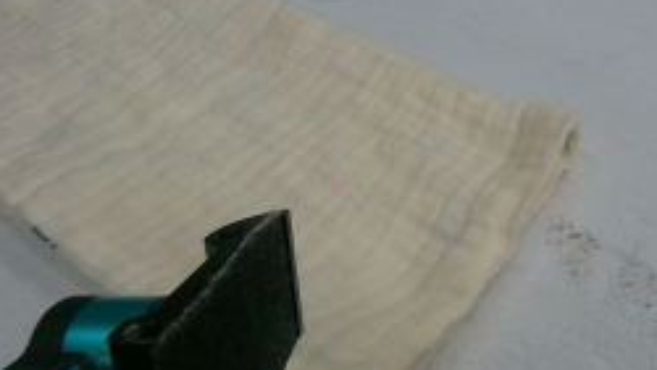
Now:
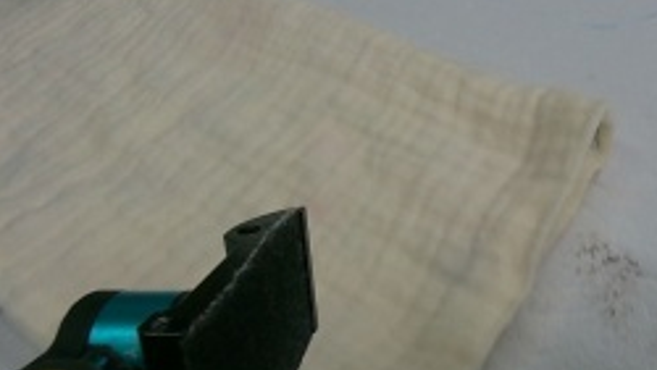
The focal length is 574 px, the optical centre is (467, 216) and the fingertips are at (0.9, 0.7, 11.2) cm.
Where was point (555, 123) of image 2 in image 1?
[536, 128]
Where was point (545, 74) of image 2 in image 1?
[524, 95]
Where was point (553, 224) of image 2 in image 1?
[532, 202]
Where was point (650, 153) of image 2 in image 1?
[606, 160]
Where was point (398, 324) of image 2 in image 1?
[403, 272]
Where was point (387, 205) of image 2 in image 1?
[396, 184]
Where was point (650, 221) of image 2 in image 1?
[606, 209]
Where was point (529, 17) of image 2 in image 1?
[514, 49]
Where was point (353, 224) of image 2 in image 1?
[366, 196]
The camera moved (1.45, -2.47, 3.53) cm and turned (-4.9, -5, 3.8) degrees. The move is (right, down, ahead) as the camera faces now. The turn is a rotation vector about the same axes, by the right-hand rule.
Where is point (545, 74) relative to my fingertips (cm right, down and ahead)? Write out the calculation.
Match in image 1: (524, 95)
Lens distortion: small
Without the rotation = (524, 95) rotated by (4.9, 5, -3.8) degrees = (567, 35)
Disparity in y = 35 − 74 = -39 px
Pixels from centre = 35 − 216 = -181 px
Depth = (focal length × move down − pixels from centre × move ahead) ÷ disparity = (574 × (-2.47) − (-181) × 3.53) ÷ (-39) = (-1417.78 − (-638.93)) ÷ (-39) = -778.85 ÷ (-39) = 20.0 cm
Right of the camera = (x − centre x) × depth ÷ focal length = (545 − 467) × 20.0 ÷ 574 = 2.7 cm
Down from the camera = (y − centre y) × depth ÷ focal length = (74 − 216) × 20.0 ÷ 574 = -4.9 cm
Offset = (right, down, depth) − fingertips = (2.7, -4.9, 20.0) − (0.9, 0.7, 11.2) = (1.8, -5.6, 8.8) cm
Is that point where the fingertips would close? no
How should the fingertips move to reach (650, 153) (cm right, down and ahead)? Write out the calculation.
Match in image 1: (606, 160)
Lens distortion: small
Without the rotation = (606, 160) rotated by (4.9, 5, -3.8) degrees = (657, 97)
Disparity in y = 97 − 153 = -56 px
Pixels from centre = 97 − 216 = -119 px
Depth = (focal length × move down − pixels from centre × move ahead) ÷ disparity = (574 × (-2.47) − (-119) × 3.53) ÷ (-56) = (-1417.78 − (-420.07)) ÷ (-56) = -997.71 ÷ (-56) = 17.8 cm
Right of the camera = (x − centre x) × depth ÷ focal length = (650 − 467) × 17.8 ÷ 574 = 5.7 cm
Down from the camera = (y − centre y) × depth ÷ focal length = (153 − 216) × 17.8 ÷ 574 = -2.0 cm
Offset = (right, down, depth) − fingertips = (5.7, -2.0, 17.8) − (0.9, 0.7, 11.2) = (4.8, -2.7, 6.6) cm
Is that point where the fingertips would close? no
